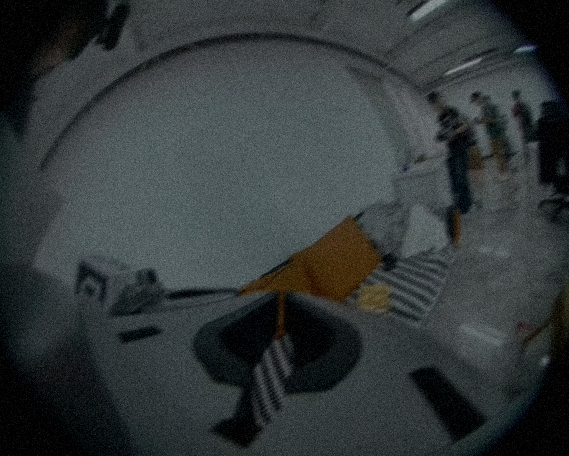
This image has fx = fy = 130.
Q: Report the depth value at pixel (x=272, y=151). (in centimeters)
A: 78.4
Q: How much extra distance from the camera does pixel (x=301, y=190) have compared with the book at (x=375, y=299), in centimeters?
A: 31.1
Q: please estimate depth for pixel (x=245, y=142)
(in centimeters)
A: 72.9
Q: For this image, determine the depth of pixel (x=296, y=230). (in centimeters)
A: 85.7
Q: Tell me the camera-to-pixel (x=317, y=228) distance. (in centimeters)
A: 90.5
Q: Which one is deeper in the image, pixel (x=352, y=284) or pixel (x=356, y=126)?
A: pixel (x=356, y=126)
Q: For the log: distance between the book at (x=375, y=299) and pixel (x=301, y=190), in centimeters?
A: 75.9
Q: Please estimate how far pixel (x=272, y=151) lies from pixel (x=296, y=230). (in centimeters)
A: 52.4
